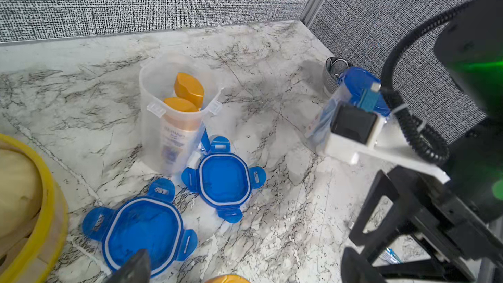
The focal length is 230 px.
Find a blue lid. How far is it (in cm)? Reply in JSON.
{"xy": [145, 225], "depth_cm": 27.0}
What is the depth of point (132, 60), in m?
0.40
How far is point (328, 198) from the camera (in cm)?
39.0
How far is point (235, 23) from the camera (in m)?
0.62
